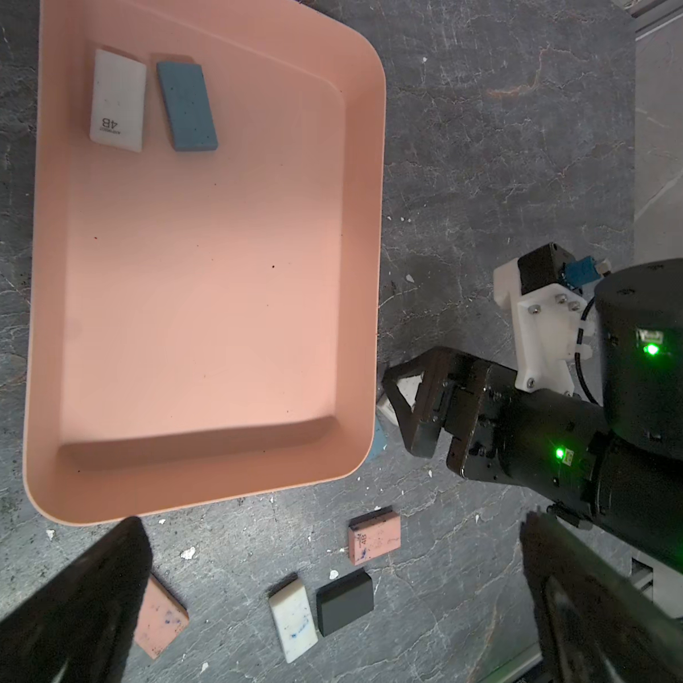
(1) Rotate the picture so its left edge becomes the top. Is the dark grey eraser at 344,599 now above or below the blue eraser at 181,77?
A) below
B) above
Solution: A
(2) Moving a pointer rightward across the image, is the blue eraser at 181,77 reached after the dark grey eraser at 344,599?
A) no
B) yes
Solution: A
